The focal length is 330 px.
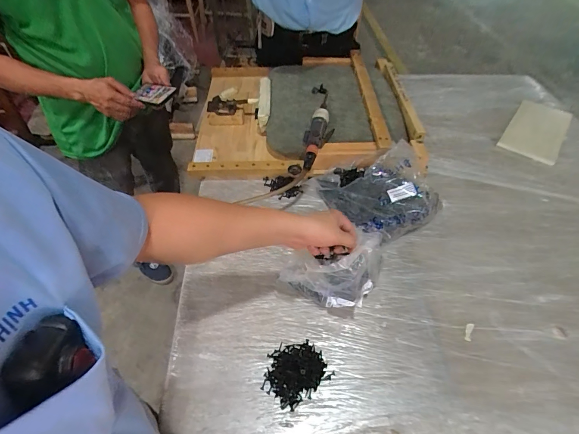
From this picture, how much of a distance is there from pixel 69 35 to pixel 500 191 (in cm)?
114.0

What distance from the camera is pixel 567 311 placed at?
0.627m

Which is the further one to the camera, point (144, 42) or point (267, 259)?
point (144, 42)

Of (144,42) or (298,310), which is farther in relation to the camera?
(144,42)

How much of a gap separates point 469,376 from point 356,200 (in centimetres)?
40.2

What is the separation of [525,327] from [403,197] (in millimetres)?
333

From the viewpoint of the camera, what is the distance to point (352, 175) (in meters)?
0.868

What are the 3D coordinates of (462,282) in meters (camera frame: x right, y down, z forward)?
(0.347, 0.132, 0.665)

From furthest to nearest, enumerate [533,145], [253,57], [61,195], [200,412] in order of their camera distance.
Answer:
[253,57]
[533,145]
[200,412]
[61,195]

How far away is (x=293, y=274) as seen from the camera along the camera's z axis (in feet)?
1.962

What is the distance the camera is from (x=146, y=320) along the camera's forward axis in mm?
1424

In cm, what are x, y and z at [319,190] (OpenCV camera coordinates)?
(7.4, -6.5, 81.2)

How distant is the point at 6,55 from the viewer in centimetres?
78.9

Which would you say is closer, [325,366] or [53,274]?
[53,274]

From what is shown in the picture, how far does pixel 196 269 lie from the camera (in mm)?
697

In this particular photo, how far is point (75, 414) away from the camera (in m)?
0.212

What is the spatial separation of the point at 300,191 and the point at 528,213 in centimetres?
54.4

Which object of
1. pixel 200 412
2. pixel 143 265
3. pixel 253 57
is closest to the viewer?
pixel 200 412

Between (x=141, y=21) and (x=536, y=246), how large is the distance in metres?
1.202

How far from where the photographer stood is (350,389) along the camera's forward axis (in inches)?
21.50

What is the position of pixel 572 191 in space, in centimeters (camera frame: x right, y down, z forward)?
(71.0, -6.4, 83.1)

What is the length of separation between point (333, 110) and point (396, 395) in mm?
702

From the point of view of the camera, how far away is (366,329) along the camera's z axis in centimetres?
61.2
